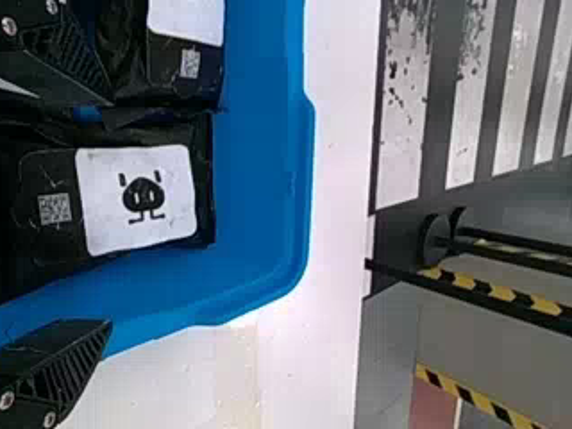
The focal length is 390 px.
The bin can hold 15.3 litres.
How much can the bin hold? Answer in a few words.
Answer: 15.3 litres
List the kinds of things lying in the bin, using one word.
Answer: Packets
Out of the crinkled wrapper at [185, 95] and the small square matrix code at [52, 208], which is closer in?
Answer: The small square matrix code
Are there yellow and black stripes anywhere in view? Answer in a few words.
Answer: Yes, there are
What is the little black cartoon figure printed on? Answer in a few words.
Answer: A white patch
What's the depth to the similar code at [192, 61]?
Answer: Around 21 centimetres
